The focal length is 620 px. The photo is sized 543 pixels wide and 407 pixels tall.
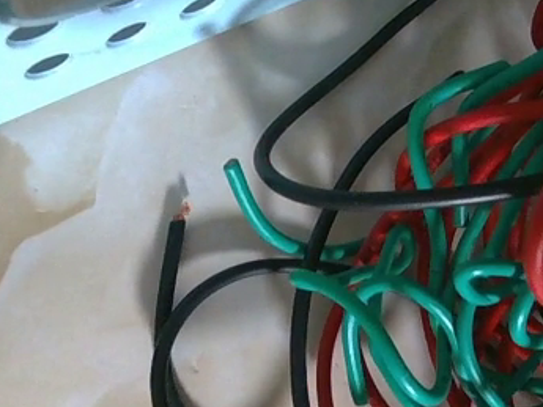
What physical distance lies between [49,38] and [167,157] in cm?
4.3

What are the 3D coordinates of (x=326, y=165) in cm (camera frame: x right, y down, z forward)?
(1.3, -0.8, 14.1)

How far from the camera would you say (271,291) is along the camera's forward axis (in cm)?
13.4

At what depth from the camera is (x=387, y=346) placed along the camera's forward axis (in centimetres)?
11.0

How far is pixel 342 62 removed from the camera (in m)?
0.15

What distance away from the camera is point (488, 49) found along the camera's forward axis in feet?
0.51

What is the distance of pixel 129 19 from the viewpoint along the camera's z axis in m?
0.11

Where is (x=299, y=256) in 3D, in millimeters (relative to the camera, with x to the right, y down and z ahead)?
(6, 11, 131)

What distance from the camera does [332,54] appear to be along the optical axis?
0.15 m

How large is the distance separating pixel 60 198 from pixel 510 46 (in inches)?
4.48

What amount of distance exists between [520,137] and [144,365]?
3.35 inches

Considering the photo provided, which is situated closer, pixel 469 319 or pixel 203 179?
pixel 469 319

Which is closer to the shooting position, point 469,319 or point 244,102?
point 469,319

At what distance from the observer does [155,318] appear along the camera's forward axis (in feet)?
0.42

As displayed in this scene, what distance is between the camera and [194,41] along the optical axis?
0.455ft

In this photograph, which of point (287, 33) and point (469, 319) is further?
point (287, 33)

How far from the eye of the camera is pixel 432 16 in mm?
153

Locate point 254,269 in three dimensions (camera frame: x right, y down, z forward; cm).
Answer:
(-0.3, 1.4, 13.1)

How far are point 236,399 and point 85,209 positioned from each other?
0.05m

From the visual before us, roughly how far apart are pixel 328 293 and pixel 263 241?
0.03m
